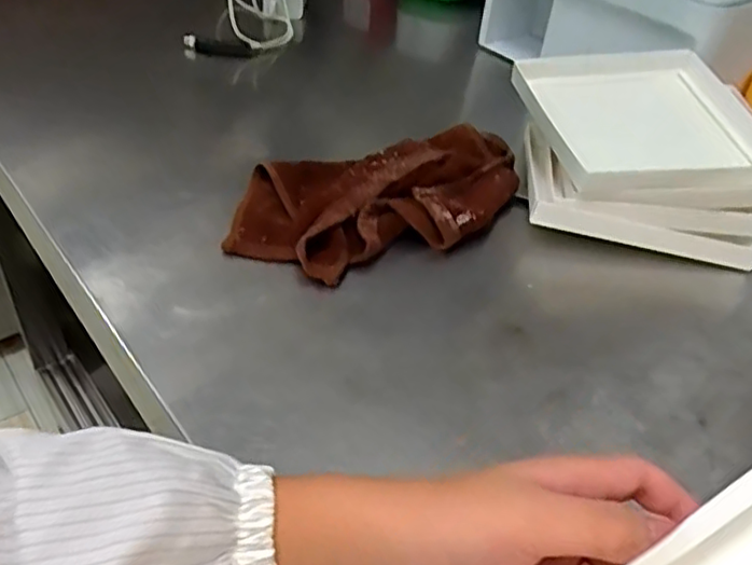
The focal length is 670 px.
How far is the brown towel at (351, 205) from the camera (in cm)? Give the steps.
Endpoints: (223, 241), (519, 182)
Real size ≈ 25.1 cm
Apparent size = √((519 - 223)² + (241 - 182)²) = 302 px
Depth = focal length · real size / apparent size = 670 · 25.1 / 302 = 55.7 cm
